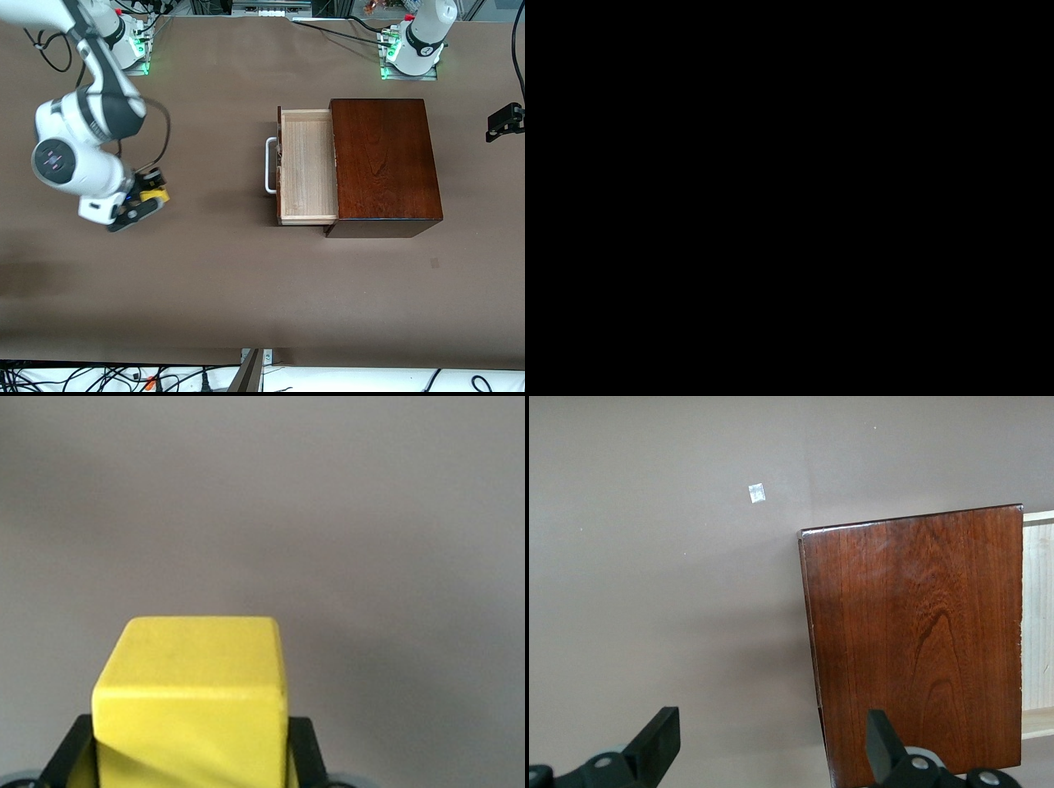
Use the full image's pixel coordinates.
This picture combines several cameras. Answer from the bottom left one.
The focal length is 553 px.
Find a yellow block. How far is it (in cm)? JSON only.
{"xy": [192, 730], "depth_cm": 13.9}
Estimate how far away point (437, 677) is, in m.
0.362
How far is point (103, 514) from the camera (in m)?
0.371
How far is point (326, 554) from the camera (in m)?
0.353
